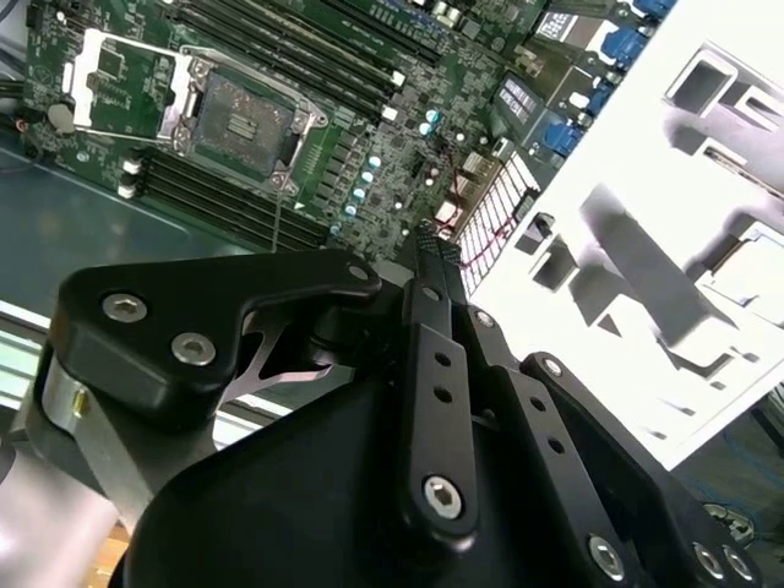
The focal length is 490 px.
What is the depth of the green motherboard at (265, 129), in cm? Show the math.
Actual size ≈ 32.4 cm
Endpoints: (28, 129), (489, 129)
Size in pixels = 489 − 28 = 461 px
Distance = focal length × actual size / size in pixels = 490 × 32.4 / 461 = 34.4 cm
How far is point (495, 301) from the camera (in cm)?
22.4
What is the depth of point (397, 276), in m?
0.13
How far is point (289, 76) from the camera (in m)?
0.32
